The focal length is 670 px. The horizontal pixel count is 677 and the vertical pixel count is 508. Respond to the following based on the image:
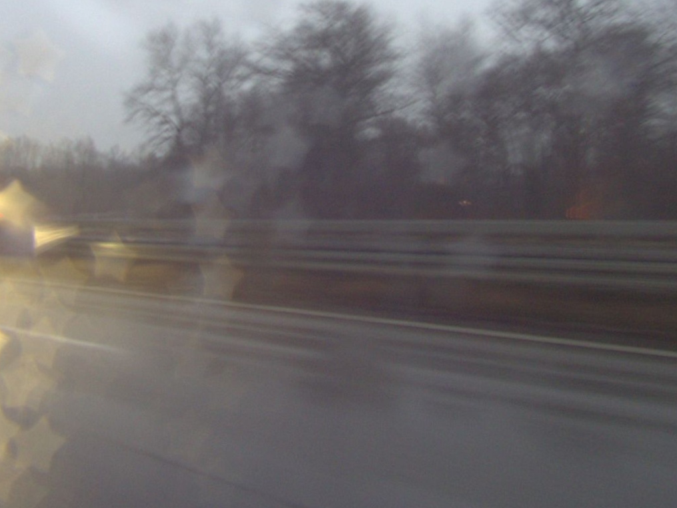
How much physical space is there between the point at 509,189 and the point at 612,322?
7.52 feet

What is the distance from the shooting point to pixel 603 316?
343 inches

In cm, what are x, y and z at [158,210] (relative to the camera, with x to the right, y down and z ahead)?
(-1947, -450, 6967)

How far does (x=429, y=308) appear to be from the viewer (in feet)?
32.5

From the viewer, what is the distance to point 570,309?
9.05m

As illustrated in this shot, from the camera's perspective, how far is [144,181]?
65223 mm

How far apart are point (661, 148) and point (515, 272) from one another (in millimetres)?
29193

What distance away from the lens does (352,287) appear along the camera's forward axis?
1099cm

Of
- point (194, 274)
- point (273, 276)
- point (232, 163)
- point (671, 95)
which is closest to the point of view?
point (273, 276)

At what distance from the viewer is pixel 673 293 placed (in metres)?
9.34

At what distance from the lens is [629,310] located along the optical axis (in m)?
8.71

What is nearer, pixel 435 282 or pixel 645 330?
pixel 645 330

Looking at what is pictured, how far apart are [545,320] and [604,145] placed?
29412 millimetres

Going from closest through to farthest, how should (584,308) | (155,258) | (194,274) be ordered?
(584,308) → (194,274) → (155,258)

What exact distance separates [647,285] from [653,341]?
800mm

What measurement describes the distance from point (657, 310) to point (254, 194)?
120 ft

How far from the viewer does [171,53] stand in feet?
7.02

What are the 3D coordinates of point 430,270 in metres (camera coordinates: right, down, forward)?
(1.35, 0.23, 10.41)

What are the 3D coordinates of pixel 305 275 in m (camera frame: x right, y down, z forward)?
(-0.63, 0.37, 11.88)

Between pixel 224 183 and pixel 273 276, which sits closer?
pixel 273 276

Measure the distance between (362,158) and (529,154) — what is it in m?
15.4

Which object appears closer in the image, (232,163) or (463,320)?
(463,320)

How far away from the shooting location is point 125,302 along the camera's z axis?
11236 millimetres
